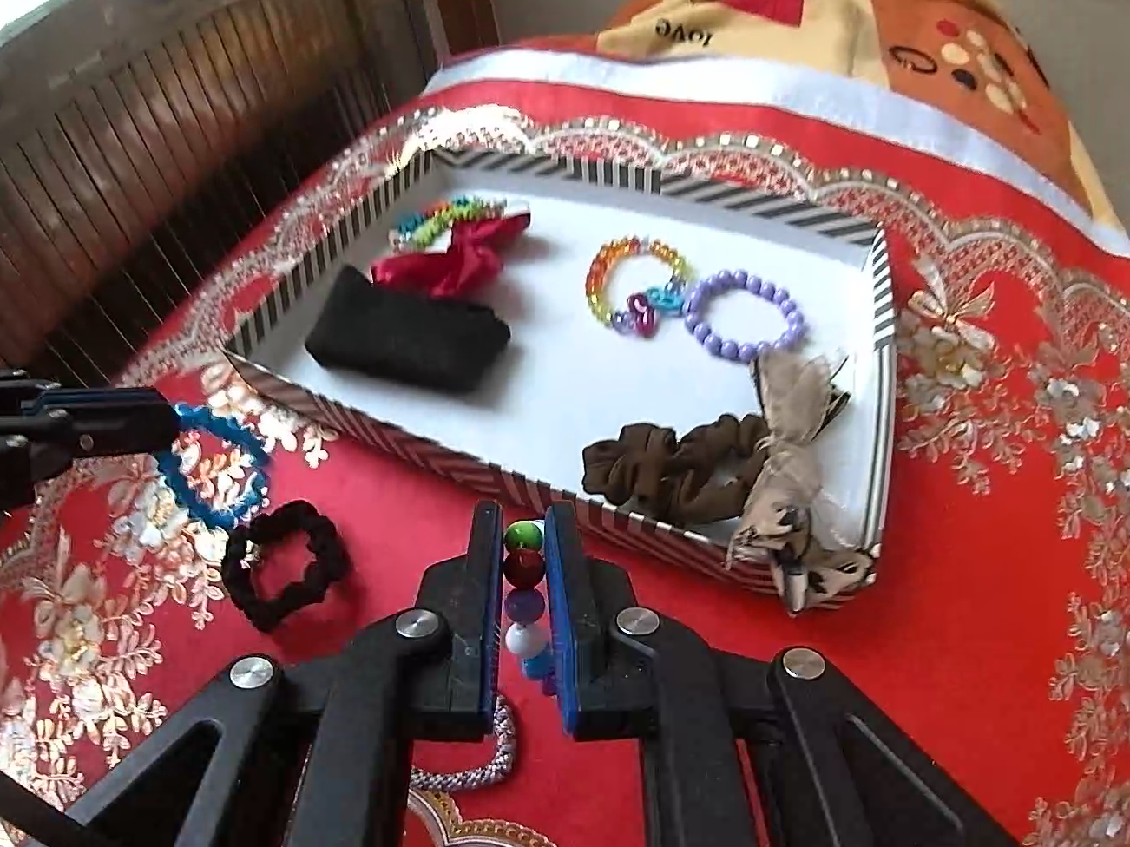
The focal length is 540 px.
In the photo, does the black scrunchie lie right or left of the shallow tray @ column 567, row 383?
Left
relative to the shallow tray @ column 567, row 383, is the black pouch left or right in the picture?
Left
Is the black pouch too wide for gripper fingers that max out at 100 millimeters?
No
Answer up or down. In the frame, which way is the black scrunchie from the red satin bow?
Down
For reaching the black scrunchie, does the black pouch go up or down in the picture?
Down
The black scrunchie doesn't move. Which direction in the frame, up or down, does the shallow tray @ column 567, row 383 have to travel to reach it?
Down
